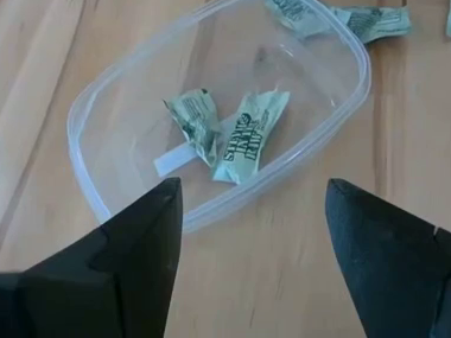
wrist-cam TCP alignment to the pale green packet at (300, 19) - right 3.9 cm, up 3.8 cm
the green-white packet at (260, 110) horizontal offset from tool tip - right 1.2 cm
the pale green packet at (300, 19) depth along approach from the fingertips - 15.0 cm
jaw tips to the green-white packet at (260, 110) forward along the approach axis - 11.1 cm
